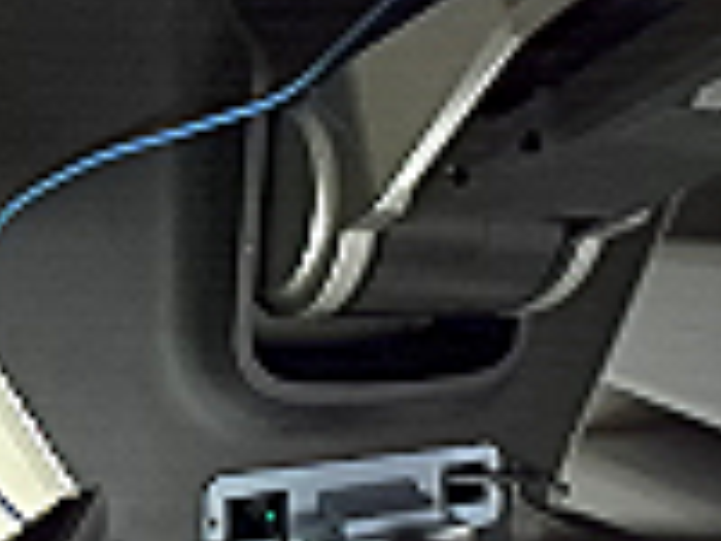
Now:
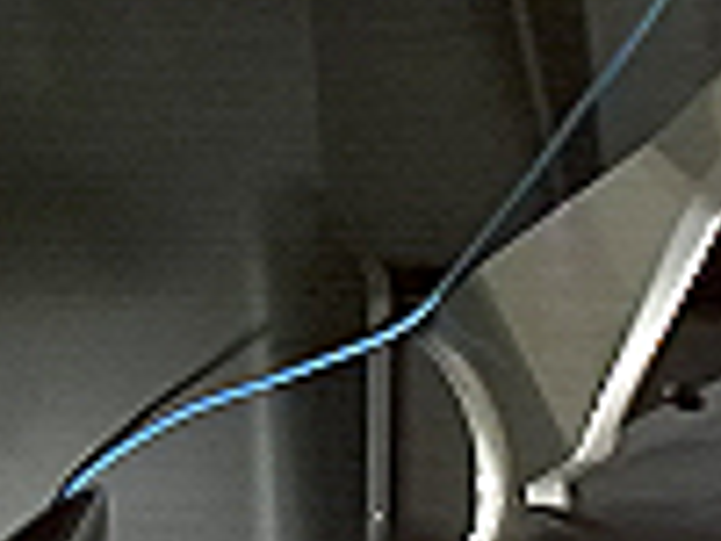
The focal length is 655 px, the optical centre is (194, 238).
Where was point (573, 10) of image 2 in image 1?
out of view
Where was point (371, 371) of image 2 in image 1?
[248, 136]
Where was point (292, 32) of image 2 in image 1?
out of view
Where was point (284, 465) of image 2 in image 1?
[179, 214]
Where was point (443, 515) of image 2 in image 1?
[291, 241]
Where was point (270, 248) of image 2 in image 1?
[181, 46]
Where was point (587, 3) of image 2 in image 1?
out of view
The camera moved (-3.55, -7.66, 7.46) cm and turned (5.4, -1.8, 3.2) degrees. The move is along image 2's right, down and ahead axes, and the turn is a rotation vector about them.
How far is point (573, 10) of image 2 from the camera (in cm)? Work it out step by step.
Same point in image 1: out of view, so can't triangulate
Depth by eye ~ 41.5 cm
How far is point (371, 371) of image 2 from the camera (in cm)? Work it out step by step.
Same point in image 1: (248, 136)
Lens distortion: small
With the camera's turn undone = (248, 136) rotated by (-5.4, 1.8, -3.2) degrees = (264, 195)
Disparity in y = 195 - 371 = -176 px
Pixels from centre = 195 - 238 = -43 px
Depth = (focal length * move down - pixels from centre * move ahead) / disparity = (655 * (-7.66) - (-43) * 7.46) / (-176) = (-5017.3 - (-320.78)) / (-176) = -4696.52 / (-176) = 26.7 cm
